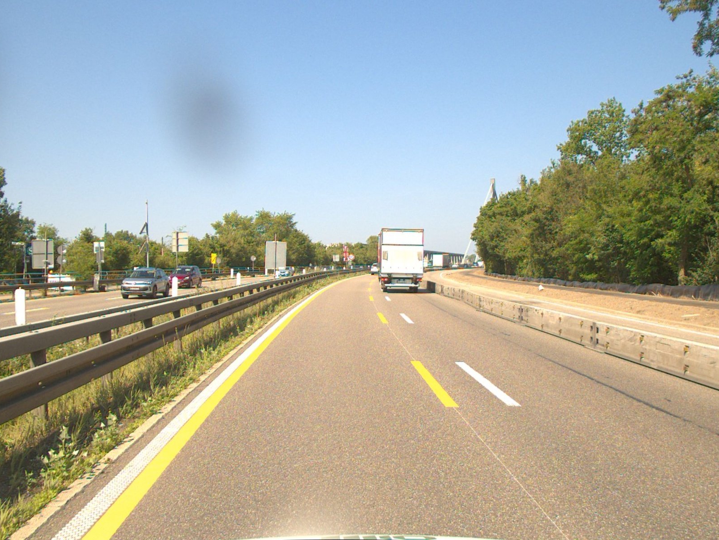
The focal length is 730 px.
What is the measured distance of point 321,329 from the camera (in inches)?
674

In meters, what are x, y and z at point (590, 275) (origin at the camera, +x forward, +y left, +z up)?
(48.00, -15.15, -0.33)

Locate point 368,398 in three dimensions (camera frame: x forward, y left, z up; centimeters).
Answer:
(837, -10, -140)

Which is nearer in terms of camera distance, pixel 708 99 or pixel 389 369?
pixel 389 369

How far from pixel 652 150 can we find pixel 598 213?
10227 mm

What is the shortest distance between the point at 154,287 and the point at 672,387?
35.9 m

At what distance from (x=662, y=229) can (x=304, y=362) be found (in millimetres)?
27050

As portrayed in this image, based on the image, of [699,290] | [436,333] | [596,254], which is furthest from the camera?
[596,254]

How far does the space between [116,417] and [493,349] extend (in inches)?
341

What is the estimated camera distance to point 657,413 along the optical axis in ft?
25.5

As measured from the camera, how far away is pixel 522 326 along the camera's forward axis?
18.4 m

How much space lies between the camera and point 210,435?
6501 millimetres

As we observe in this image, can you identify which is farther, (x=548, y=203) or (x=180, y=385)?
(x=548, y=203)

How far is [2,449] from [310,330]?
454 inches

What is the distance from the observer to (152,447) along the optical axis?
19.9ft

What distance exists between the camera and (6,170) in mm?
47935

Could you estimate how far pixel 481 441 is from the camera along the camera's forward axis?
6421 millimetres

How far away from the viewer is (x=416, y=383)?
9477mm

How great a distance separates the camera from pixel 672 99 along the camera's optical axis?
34664 millimetres

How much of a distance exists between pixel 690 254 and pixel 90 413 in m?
38.1

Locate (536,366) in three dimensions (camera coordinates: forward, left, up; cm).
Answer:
(1132, -273, -141)

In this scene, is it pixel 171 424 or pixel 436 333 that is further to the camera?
pixel 436 333

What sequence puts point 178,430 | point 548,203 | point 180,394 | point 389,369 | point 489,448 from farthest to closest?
point 548,203 > point 389,369 > point 180,394 > point 178,430 > point 489,448
